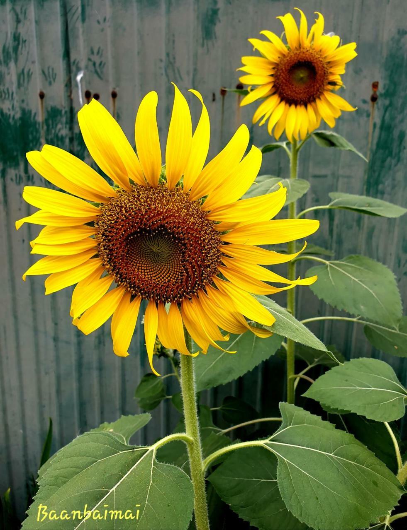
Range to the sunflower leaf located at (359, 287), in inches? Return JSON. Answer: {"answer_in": 26.5}
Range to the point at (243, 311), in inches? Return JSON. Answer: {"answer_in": 17.5}
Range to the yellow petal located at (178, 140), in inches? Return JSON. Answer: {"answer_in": 16.7}
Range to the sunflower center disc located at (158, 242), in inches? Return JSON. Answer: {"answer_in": 18.3}
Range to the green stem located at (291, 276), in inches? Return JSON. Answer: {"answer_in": 28.5}
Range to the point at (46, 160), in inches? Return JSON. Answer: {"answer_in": 16.8}
